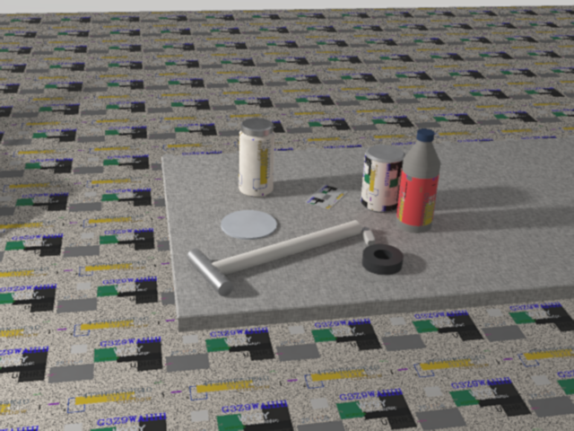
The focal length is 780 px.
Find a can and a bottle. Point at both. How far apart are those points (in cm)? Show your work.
Can: at (382, 178), depth ~ 142.0 cm
Bottle: at (419, 185), depth ~ 135.1 cm
Difference in the image plane ~ 5.8 cm
Depth difference = 142.0 - 135.1 = 6.9 cm
Distance = sqrt(difference in the image plane**2 + depth difference**2) = sqrt(5.8**2 + 6.9**2) = 9.0 cm
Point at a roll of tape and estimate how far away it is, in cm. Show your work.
Pixel: (387, 260)
Edges: (362, 259), (402, 259)
Apparent span = 402 - 362 = 40 px
Physical span ~ 6.5 cm
Distance from the camera = focal length * physical span / apparent span = 780 * 6.5 / 40 = 126.8 cm
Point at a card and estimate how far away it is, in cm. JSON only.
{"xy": [326, 197], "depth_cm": 150.6}
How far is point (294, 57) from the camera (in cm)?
479.3
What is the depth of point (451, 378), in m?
2.255
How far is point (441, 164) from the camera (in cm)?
165.2
